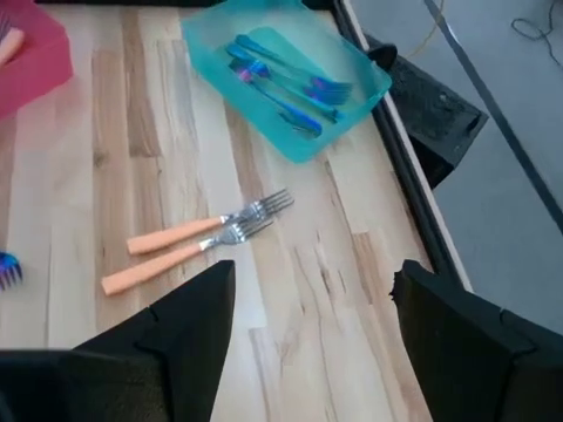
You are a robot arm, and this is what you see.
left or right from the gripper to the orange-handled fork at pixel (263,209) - left
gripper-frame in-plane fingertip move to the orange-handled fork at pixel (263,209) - left: 0.03 meters / down: 0.11 meters
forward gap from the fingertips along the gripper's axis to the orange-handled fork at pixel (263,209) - 0.36 meters
